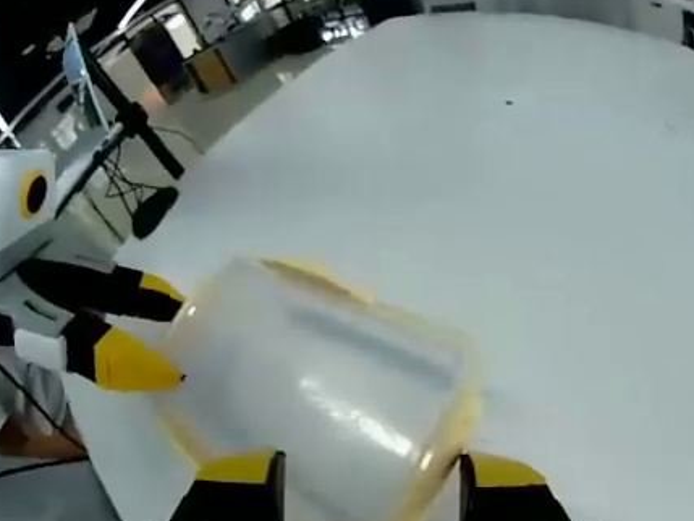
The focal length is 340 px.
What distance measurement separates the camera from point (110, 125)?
0.488 meters

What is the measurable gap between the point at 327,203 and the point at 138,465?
1.009 feet

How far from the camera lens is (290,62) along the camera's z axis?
13.145ft

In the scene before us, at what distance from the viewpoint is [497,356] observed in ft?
0.605

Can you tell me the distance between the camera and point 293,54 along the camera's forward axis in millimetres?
4346

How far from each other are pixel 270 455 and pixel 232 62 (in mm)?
5239

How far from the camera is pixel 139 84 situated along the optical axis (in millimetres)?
4360

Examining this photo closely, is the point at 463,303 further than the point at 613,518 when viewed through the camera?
Yes

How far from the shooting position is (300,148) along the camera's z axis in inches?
17.15

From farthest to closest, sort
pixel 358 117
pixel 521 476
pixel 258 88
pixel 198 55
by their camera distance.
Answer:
pixel 198 55 → pixel 258 88 → pixel 358 117 → pixel 521 476

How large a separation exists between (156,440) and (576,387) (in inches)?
12.60

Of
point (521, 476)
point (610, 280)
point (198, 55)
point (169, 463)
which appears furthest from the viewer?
point (198, 55)

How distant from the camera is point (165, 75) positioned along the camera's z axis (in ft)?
14.628

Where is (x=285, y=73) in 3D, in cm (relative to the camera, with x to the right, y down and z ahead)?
(-75.1, -226.7, 365.3)

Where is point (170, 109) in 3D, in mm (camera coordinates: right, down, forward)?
(-2974, -2645, 4870)

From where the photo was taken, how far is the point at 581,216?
222 millimetres

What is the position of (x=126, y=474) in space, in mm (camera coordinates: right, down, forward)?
(-208, 186, 220)

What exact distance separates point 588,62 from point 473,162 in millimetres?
364

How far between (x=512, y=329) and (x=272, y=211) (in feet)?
0.873

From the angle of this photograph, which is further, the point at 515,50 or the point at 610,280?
the point at 515,50

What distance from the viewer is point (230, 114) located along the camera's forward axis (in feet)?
10.989

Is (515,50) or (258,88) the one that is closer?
(515,50)

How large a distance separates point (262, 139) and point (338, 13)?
195.50 inches
